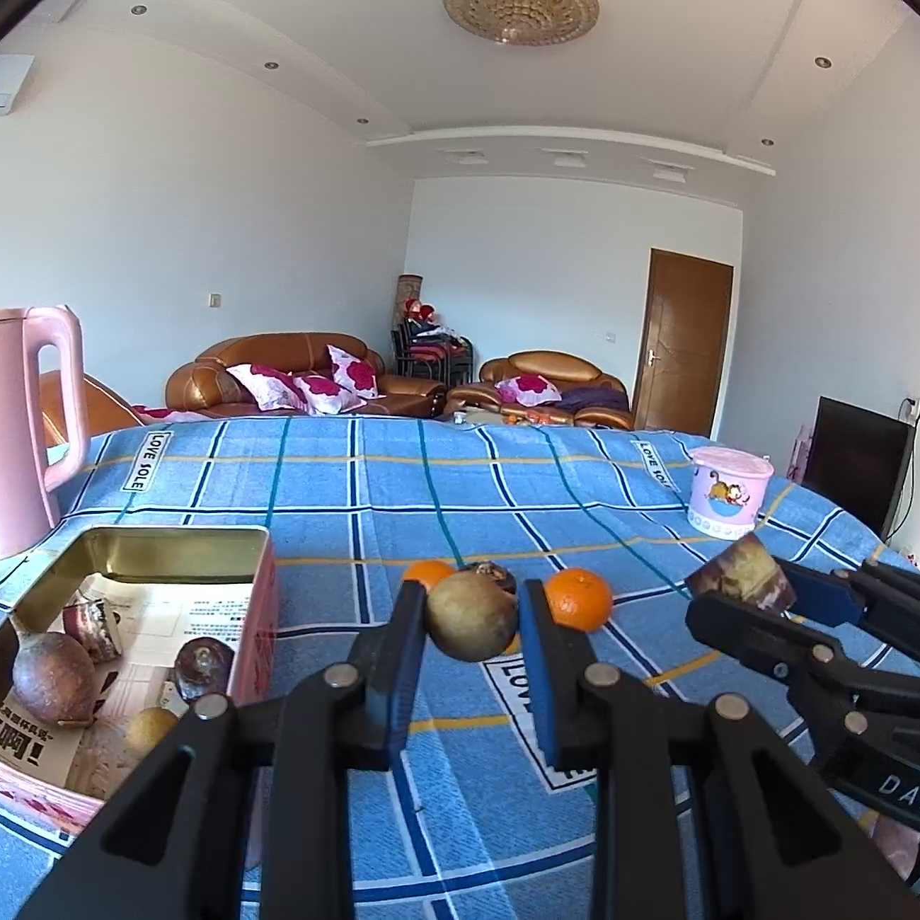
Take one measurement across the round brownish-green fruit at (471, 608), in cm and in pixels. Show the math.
Real span ≈ 2.4 cm
Edges: (471, 571), (471, 661)
Span in the image = 661 - 571 = 90 px
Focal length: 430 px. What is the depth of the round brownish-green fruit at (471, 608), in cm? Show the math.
Depth = focal length × real span / span in the image = 430 × 2.4 / 90 = 11.5 cm
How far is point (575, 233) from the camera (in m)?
3.76
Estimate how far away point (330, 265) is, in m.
3.21
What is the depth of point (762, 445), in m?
3.07
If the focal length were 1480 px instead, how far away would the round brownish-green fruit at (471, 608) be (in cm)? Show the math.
Depth = focal length × real span / span in the image = 1480 × 2.4 / 90 = 39.5 cm
